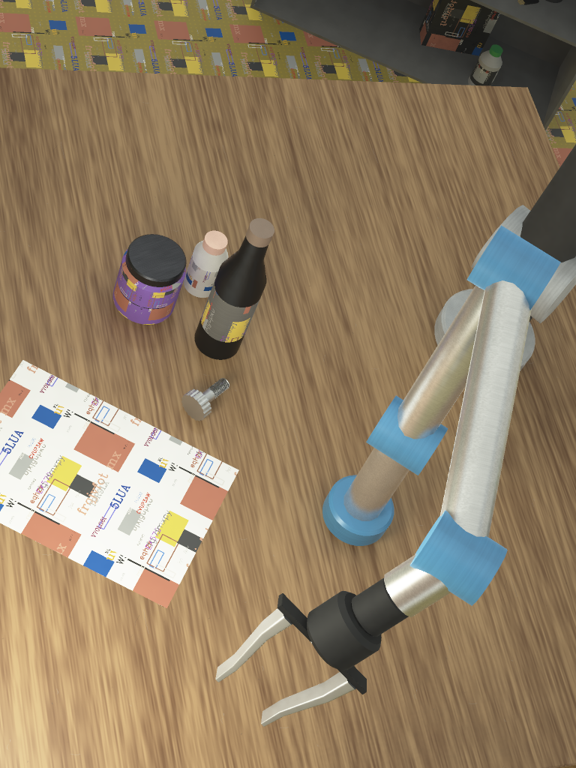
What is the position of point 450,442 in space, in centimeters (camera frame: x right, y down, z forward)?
(21.1, 7.7, 183.9)

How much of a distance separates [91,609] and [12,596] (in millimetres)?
89

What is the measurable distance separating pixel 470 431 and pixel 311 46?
2249mm

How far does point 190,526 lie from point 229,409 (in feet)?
0.58

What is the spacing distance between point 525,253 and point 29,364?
661 mm

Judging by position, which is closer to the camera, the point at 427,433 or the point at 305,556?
the point at 427,433

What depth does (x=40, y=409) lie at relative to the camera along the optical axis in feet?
5.58

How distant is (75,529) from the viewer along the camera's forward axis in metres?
1.62

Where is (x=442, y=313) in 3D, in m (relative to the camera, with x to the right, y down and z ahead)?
(0.209, -0.095, 1.914)

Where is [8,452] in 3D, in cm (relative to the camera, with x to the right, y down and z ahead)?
(-32.7, 8.0, 165.6)

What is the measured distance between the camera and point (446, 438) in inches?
72.48

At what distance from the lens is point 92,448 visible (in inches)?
66.52

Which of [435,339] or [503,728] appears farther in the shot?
[435,339]

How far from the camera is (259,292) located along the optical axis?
1.71 meters

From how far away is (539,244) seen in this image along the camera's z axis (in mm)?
1739

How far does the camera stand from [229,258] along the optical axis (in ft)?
5.58

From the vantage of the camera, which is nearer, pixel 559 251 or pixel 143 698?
pixel 143 698

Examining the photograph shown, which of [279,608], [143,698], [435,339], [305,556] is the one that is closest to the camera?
[279,608]

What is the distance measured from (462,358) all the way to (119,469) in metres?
0.46

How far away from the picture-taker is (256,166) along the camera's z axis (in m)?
2.01

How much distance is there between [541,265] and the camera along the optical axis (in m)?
1.37

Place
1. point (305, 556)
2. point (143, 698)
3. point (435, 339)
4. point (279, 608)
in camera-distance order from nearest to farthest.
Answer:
point (279, 608) < point (143, 698) < point (305, 556) < point (435, 339)

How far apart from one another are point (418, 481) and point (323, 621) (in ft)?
1.53
